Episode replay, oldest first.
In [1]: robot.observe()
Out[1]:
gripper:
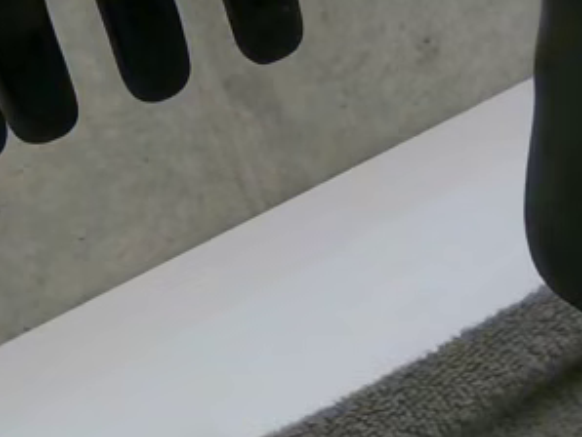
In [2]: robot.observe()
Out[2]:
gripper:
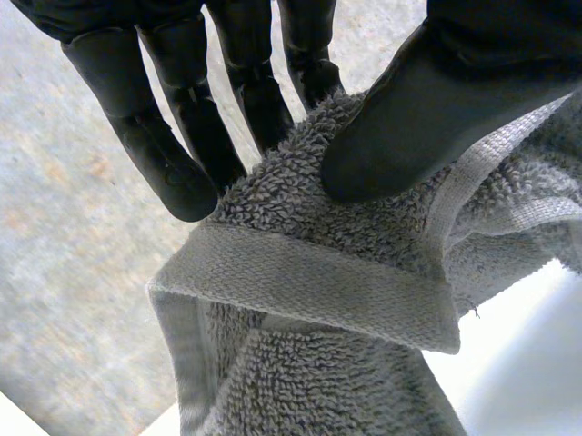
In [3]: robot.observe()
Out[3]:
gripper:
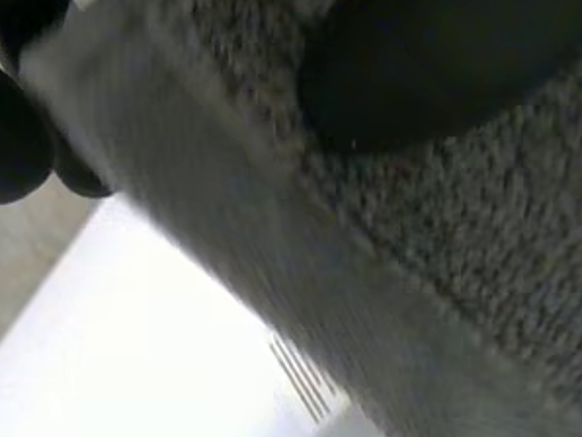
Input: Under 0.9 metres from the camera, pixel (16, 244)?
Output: Yep
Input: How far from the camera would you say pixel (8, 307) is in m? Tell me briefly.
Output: Approximately 0.618 metres.
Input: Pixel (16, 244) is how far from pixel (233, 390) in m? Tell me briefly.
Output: approx 0.354 metres
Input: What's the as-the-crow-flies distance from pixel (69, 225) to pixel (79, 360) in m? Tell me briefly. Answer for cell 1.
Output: About 0.153 metres.
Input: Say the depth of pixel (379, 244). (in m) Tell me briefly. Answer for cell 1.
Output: 0.506 metres or so.
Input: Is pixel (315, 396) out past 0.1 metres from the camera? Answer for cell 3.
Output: Yep
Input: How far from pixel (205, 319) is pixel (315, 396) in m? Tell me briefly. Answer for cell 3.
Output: Around 0.107 metres.
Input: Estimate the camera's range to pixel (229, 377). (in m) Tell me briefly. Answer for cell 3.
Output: Estimated at 0.336 metres.
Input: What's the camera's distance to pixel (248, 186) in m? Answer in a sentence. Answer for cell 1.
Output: I'd say 0.684 metres.
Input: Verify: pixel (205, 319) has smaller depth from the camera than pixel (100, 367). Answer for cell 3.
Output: Yep
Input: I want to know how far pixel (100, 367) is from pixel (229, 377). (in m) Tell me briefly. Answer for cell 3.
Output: Around 0.134 metres, point to point.
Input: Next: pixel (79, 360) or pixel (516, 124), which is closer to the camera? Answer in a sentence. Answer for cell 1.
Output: Pretty sure it's pixel (79, 360).
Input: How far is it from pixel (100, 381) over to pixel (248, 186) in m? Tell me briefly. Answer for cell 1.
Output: 0.273 metres or so.
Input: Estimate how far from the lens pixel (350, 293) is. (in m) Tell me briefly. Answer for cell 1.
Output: Approximately 0.451 metres.
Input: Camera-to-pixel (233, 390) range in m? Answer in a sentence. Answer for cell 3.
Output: It's roughly 0.328 metres from the lens.
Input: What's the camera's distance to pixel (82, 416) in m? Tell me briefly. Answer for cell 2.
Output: Somewhere near 0.594 metres.
